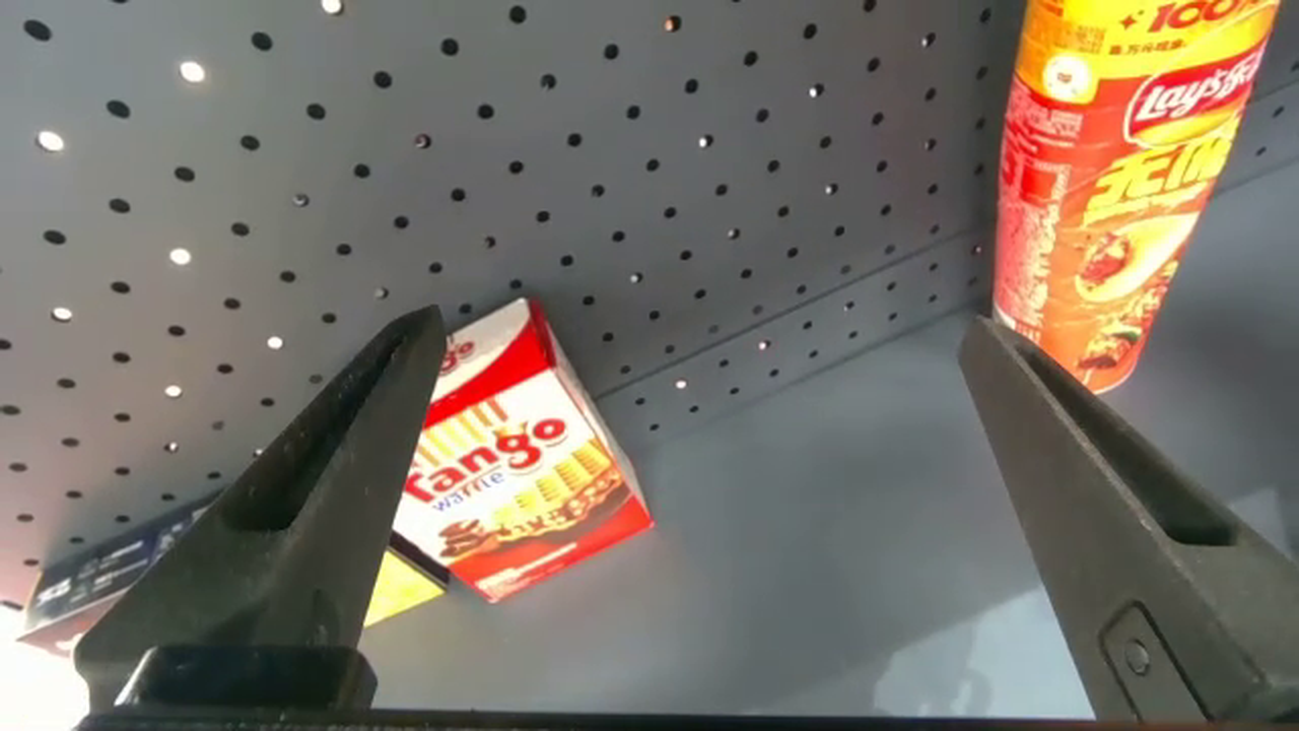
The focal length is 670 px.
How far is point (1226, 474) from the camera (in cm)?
29.4
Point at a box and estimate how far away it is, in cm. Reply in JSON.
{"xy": [520, 500], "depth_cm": 31.3}
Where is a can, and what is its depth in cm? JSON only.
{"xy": [1139, 68], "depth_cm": 21.0}
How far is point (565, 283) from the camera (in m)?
0.300
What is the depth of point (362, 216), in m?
0.254
